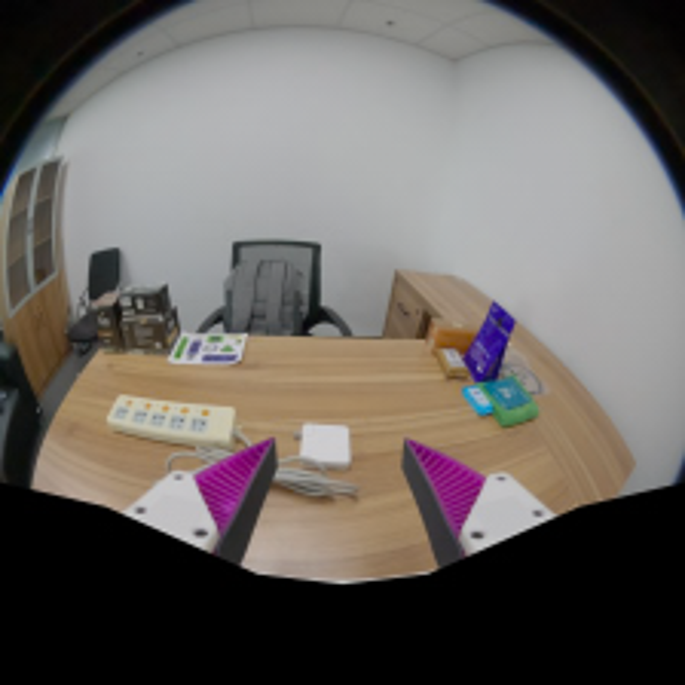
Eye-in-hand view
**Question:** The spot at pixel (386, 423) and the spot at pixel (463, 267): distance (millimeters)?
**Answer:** 1385 millimeters

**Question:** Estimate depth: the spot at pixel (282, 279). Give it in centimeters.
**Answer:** 105.0 centimeters

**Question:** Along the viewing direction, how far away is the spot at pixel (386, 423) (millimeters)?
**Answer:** 488 millimeters

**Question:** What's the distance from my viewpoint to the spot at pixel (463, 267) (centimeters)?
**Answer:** 152.5 centimeters

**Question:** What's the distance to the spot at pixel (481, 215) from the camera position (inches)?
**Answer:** 50.7 inches

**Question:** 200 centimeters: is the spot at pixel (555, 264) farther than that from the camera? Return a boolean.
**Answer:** False

